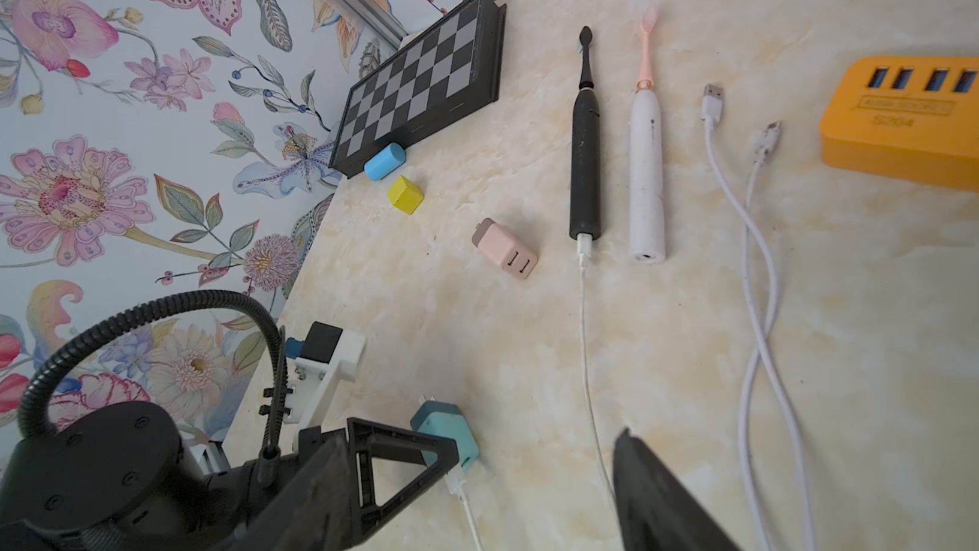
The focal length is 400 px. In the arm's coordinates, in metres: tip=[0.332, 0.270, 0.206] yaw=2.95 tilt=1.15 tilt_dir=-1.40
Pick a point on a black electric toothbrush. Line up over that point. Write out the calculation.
Black electric toothbrush: pixel (586, 160)
Where the gripper would land: (704, 492)
Offset right in the image ≈ -0.026 m
Offset up in the image ≈ 0.222 m
Image right, in the arm's axes = (cos(yaw), sin(yaw)) = (cos(2.95), sin(2.95)) = (-0.982, 0.190)
Image up, in the arm's axes = (-sin(yaw), cos(yaw)) = (-0.190, -0.982)
Move = offset right * image right + offset up * image up = -0.026 * (-0.982, 0.190) + 0.222 * (-0.190, -0.982) = (-0.017, -0.223) m
New position = tip + move = (0.332, 0.270) + (-0.017, -0.223) = (0.315, 0.047) m
Distance to move = sqrt((-0.017)^2 + (-0.223)^2) = 0.224 m
Lined up to begin with (within 0.02 m)? 0.224 >= 0.02, so no
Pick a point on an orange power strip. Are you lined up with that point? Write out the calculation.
Orange power strip: pixel (941, 134)
Where the gripper would land: (704, 492)
Offset right in the image ≈ 0.149 m
Offset up in the image ≈ 0.133 m
Image right, in the arm's axes = (cos(yaw), sin(yaw)) = (cos(2.95), sin(2.95)) = (-0.982, 0.190)
Image up, in the arm's axes = (-sin(yaw), cos(yaw)) = (-0.190, -0.982)
Move = offset right * image right + offset up * image up = 0.149 * (-0.982, 0.190) + 0.133 * (-0.190, -0.982) = (-0.172, -0.102) m
New position = tip + move = (0.332, 0.270) + (-0.172, -0.102) = (0.160, 0.168) m
Distance to move = sqrt((-0.172)^2 + (-0.102)^2) = 0.200 m
Lined up (within 0.02 m)? 0.200 >= 0.02, so no
